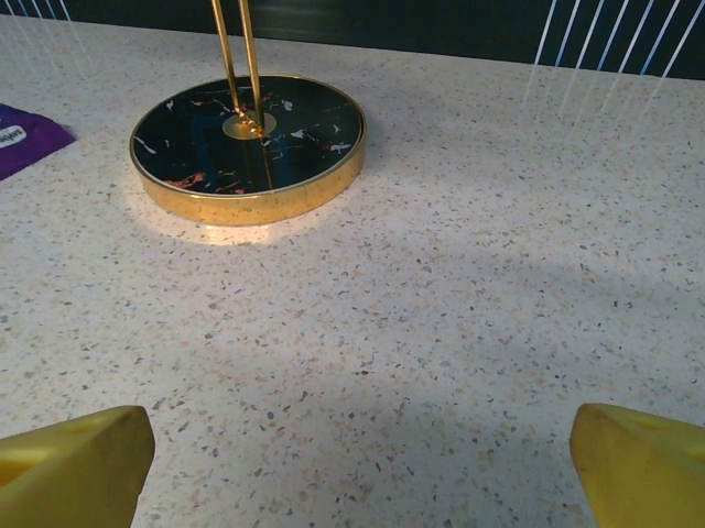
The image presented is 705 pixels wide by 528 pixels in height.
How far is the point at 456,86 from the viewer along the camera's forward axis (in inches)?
14.51

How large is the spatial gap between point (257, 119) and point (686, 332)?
0.876ft

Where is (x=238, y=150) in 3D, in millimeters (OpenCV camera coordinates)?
(-72, -74, 267)

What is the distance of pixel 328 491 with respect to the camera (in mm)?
156

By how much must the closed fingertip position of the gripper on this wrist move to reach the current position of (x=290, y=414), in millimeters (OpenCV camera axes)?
(-27, 25, 83)

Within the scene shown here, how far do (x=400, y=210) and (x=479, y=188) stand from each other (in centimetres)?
5.6

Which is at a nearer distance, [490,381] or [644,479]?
[644,479]

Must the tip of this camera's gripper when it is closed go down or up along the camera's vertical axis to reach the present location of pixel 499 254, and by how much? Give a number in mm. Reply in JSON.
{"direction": "up", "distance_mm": 42}

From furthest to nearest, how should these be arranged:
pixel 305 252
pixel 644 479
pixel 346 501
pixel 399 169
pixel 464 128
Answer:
pixel 464 128 > pixel 399 169 > pixel 305 252 > pixel 346 501 > pixel 644 479

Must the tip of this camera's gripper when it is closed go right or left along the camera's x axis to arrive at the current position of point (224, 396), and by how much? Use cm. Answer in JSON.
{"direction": "left", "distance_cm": 5.6}

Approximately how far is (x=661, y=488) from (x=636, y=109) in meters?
0.367

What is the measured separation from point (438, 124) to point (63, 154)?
0.893 ft

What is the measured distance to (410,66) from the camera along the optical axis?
1.296 feet

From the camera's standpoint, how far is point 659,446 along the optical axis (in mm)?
70

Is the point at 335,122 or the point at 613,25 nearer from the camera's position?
the point at 335,122

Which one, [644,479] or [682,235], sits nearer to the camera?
[644,479]

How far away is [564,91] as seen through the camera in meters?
0.362

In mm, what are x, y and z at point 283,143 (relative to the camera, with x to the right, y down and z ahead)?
(-44, -79, 272)

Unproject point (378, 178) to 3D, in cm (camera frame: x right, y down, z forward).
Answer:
(1.6, -5.8, 28.1)

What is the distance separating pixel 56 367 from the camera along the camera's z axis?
0.623 feet

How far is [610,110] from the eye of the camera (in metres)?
0.342

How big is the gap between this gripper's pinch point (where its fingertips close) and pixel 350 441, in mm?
82

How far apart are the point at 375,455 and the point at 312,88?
261 mm

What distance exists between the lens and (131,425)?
0.087 m

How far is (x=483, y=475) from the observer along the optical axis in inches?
6.29

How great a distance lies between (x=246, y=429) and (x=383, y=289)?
92mm

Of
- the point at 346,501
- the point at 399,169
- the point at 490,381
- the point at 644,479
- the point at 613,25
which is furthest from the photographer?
the point at 613,25
